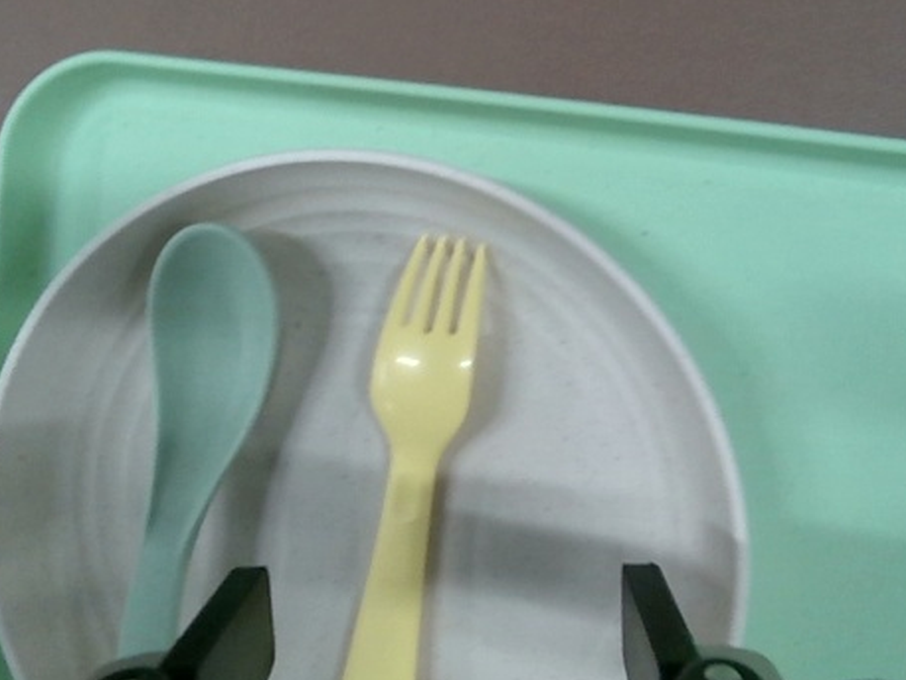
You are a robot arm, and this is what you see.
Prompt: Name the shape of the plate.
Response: round

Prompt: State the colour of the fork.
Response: The fork is pale yellow.

Prompt: What does the arm have to do, in the gripper's frame, to bring its fingertips to the light-green tray @ <889, 291>? Measure in centimetres. Leave out the unit. Use signs: + is right and down and forward.
Response: (+10.9, -6.2, +3.3)

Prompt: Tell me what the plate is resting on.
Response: The plate is resting on a tray.

Prompt: distance from camera to the small off-white plate @ <594, 433>? Measure in centimetres. Leave out the unit.
Response: 20.3

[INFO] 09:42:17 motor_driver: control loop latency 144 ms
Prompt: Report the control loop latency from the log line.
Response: 144 ms

